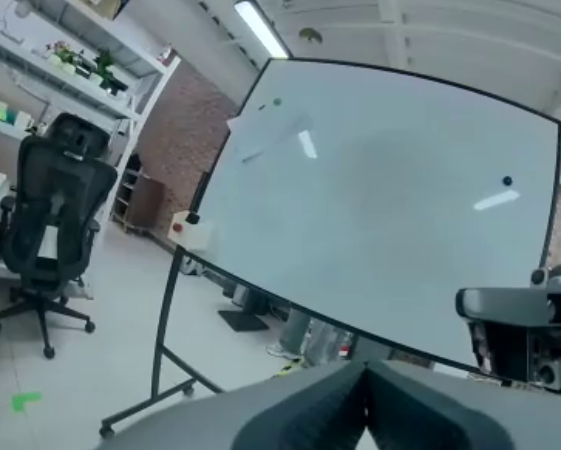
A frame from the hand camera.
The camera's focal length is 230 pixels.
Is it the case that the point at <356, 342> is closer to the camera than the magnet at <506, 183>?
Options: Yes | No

No

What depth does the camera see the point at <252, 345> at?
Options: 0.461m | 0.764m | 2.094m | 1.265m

2.094m

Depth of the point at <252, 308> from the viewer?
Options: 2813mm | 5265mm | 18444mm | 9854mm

2813mm

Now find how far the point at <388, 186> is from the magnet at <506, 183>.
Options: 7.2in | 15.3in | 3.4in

15.3in

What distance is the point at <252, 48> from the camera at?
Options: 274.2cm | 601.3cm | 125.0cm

274.2cm

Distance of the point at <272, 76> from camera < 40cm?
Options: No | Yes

No

